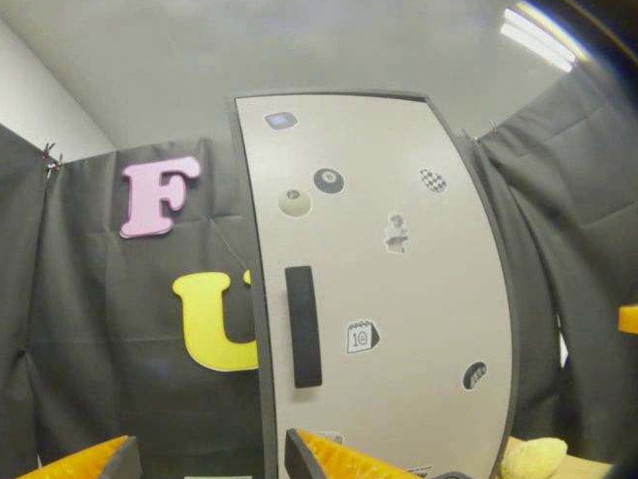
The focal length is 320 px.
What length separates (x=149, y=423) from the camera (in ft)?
2.162

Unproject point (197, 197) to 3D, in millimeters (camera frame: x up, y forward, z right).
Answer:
(172, 1018, -411)

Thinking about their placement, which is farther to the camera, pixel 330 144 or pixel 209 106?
pixel 209 106

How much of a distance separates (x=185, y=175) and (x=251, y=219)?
76.1 cm

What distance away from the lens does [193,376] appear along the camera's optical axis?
0.753 metres

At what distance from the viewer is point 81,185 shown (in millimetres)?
950

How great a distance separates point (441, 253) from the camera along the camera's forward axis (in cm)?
48.2

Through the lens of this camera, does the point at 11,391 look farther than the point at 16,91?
No

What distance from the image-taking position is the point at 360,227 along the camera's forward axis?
46.2 centimetres

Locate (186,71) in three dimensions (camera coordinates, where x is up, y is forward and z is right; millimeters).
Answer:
(1461, 1872, -823)

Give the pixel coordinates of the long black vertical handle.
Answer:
[303,326]

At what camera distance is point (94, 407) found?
62.5 centimetres

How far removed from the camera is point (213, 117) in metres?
2.418

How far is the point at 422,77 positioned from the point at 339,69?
0.747m

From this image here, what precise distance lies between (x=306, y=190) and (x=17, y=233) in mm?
1037

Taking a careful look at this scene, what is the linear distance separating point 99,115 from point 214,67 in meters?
1.088

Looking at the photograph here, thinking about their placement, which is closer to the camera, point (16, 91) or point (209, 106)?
point (16, 91)

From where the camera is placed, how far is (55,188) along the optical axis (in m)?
0.910
